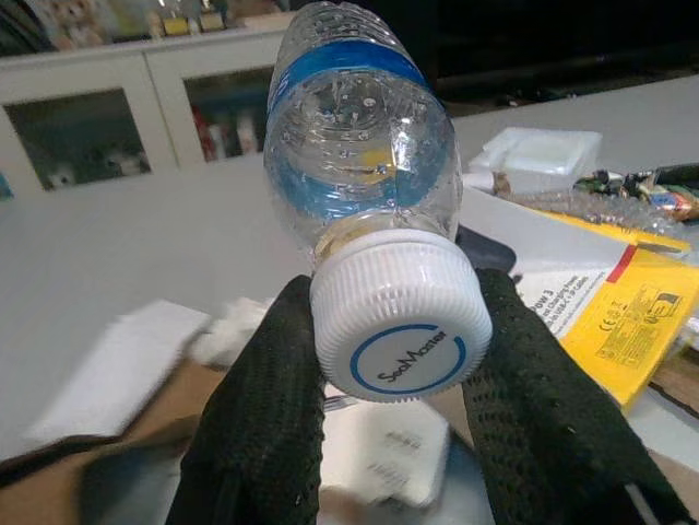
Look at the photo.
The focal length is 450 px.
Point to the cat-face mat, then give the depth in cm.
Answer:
No cat-face mat in this image
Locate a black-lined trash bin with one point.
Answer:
Not in this picture
Locate a white cap and estimate the distance from the camera (cm).
Answer:
x=399, y=325, 6.6 cm
